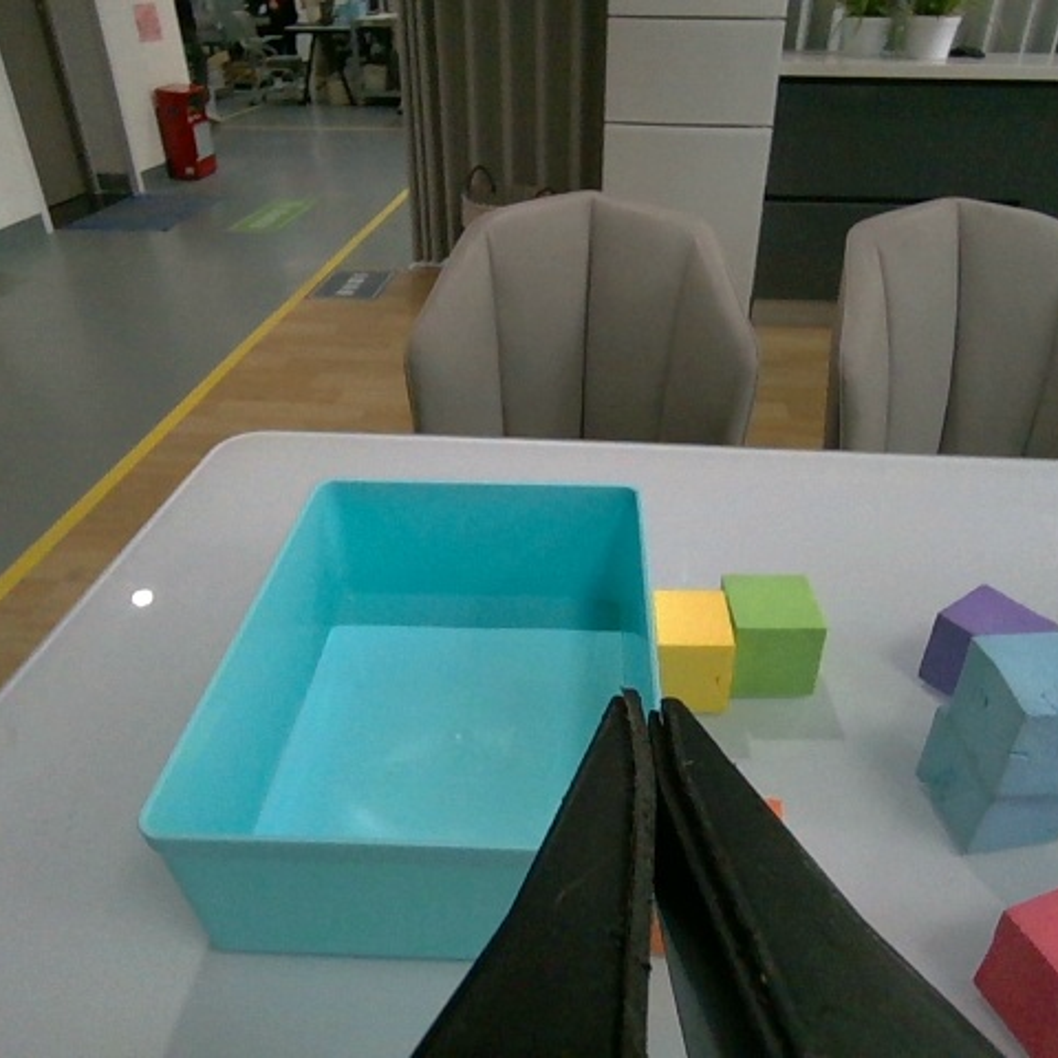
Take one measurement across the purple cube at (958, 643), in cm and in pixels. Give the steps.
Physical span ~ 7.7 cm
Edges: (920, 666), (1022, 606)
Apparent span = sqrt((1022 - 920)**2 + (666 - 606)**2) = 118 px
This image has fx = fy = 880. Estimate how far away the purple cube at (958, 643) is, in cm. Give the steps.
Distance = focal length * physical span / apparent span = 880 * 7.7 / 118 = 57.4 cm
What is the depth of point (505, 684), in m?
0.605
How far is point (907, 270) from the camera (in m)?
1.051
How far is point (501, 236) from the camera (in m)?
1.053
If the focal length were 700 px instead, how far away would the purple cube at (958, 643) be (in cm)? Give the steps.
Distance = focal length * physical span / apparent span = 700 * 7.7 / 118 = 45.7 cm
